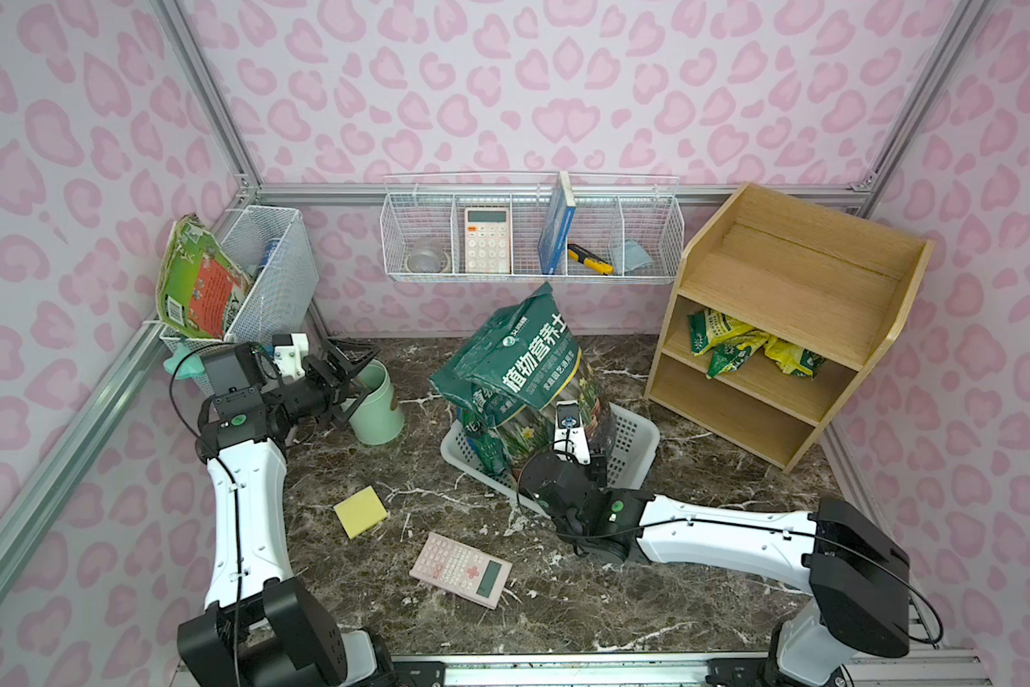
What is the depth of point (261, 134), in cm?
89.0
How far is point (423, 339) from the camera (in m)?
1.23
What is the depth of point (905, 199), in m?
0.91
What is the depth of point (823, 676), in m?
0.60
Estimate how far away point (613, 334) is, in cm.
122.9
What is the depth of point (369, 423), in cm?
100.2
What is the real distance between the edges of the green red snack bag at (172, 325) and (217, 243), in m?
0.16
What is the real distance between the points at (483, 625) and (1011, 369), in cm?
89.2
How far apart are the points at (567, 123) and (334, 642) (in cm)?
86.6
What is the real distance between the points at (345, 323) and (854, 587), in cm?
116.6
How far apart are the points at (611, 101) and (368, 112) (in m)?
0.43
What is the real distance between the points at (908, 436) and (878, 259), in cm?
33.4
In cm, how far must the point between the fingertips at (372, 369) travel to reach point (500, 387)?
20.1
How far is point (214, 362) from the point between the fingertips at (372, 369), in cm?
22.5
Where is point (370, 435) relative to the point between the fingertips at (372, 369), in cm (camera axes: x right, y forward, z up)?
-9.4, 27.5, -13.8
